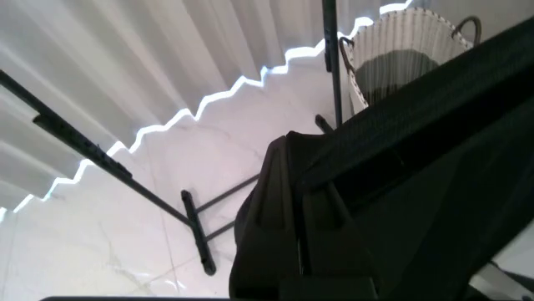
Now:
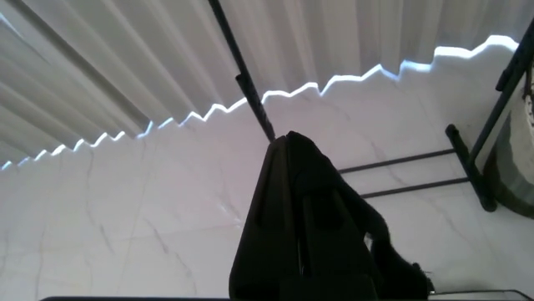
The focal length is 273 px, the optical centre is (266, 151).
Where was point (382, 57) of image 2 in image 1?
[241, 68]
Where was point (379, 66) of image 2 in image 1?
[242, 77]
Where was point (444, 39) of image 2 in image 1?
[289, 42]
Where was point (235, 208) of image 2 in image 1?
[129, 272]
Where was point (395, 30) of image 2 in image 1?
[240, 41]
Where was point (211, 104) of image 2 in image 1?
[78, 161]
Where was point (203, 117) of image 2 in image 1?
[72, 179]
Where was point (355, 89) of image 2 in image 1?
[229, 106]
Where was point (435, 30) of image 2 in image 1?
[275, 34]
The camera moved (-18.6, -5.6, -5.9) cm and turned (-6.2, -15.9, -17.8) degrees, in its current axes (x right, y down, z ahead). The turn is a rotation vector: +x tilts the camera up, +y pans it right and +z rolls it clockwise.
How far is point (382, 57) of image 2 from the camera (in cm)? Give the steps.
Match in image 1: (241, 68)
Lens distortion: small
With the camera's turn undone = (241, 68) rotated by (6.2, 15.9, 17.8) degrees = (350, 40)
Disparity in x = 350 − 382 = -32 px
Pixels from centre = 350 − 266 = 84 px
Depth = (focal length × move right − pixels from centre × move ahead) / disparity = (273 × (-18.6) − 84 × (-5.9)) / (-32) = (-5077.8 − (-495.6)) / (-32) = -4582.2 / (-32) = 143.2 cm
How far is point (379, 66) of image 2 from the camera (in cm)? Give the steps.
Match in image 1: (242, 77)
Lens distortion: small
With the camera's turn undone = (242, 77) rotated by (6.2, 15.9, 17.8) degrees = (348, 50)
Disparity in x = 348 − 379 = -31 px
Pixels from centre = 348 − 266 = 82 px
Depth = (focal length × move right − pixels from centre × move ahead) / disparity = (273 × (-18.6) − 82 × (-5.9)) / (-31) = (-5077.8 − (-483.8)) / (-31) = -4594 / (-31) = 148.2 cm
